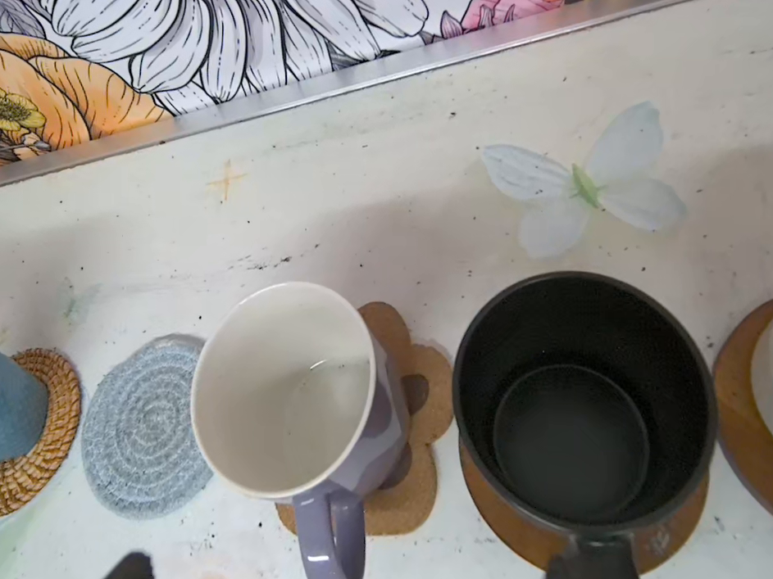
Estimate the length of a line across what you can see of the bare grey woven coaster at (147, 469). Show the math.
True size ≈ 10.2 cm
Opposite edges: (138, 349), (149, 518)
Size in pixels = √((149 − 138)² + (518 − 349)²) = 169 px
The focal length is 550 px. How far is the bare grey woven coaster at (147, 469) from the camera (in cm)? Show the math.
Distance from the camera = focal length × true size ÷ size in pixels = 550 × 10.2 ÷ 169 = 33.2 cm
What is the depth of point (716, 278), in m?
0.283
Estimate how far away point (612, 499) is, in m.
0.244
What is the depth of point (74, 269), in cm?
43.9
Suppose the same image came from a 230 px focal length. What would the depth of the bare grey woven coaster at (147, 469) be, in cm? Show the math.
Distance from the camera = focal length × true size ÷ size in pixels = 230 × 10.2 ÷ 169 = 13.9 cm
